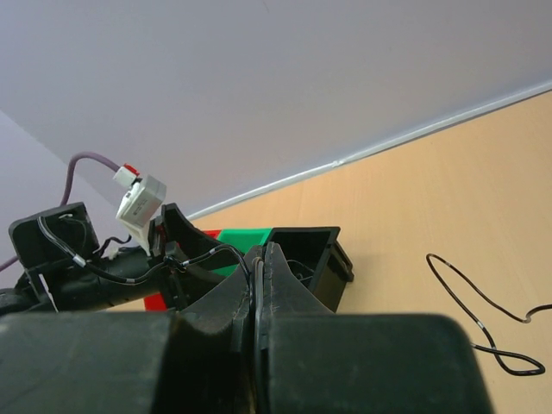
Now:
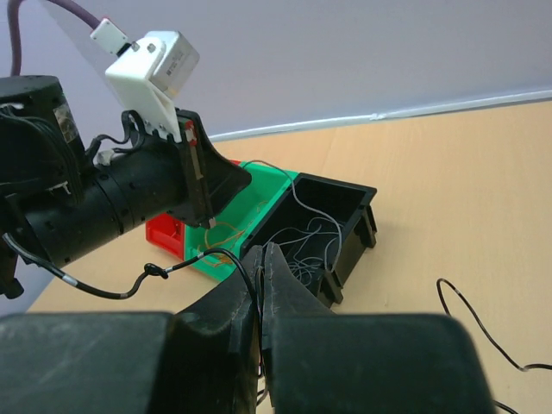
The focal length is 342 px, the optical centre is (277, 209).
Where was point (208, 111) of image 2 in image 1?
[189, 192]
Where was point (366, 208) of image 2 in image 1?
[334, 245]
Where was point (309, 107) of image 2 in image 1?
[276, 168]
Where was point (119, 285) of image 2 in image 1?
hidden
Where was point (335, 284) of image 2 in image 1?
hidden
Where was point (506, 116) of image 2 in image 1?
[444, 138]
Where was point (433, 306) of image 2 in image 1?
hidden
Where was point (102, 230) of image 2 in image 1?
moved
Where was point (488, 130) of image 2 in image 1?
[432, 153]
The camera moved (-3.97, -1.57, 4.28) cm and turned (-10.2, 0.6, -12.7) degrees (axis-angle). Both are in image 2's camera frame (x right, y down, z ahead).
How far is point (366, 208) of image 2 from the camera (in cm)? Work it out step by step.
In image 1: (334, 245)
Lens distortion: small
With the camera's turn undone = (334, 245) rotated by (10.2, -0.6, 12.7) degrees = (327, 196)
Shift in x = 327 - 366 = -39 px
Pixels from centre = 327 - 277 = 50 px
Depth = (focal length · move right - pixels from centre · move ahead) / shift = (342 · (-3.97) - 50 · 4.28) / (-39) = (-1357.74 - 214) / (-39) = -1571.74 / (-39) = 40.3 cm
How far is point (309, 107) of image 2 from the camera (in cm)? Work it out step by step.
In image 1: (276, 168)
Lens distortion: small
With the camera's turn undone = (276, 168) rotated by (10.2, -0.6, 12.7) degrees = (289, 105)
Shift in x = 289 - 309 = -20 px
Pixels from centre = 289 - 277 = 12 px
Depth = (focal length · move right - pixels from centre · move ahead) / shift = (342 · (-3.97) - 12 · 4.28) / (-20) = (-1357.74 - 51.36) / (-20) = -1409.1 / (-20) = 70.5 cm
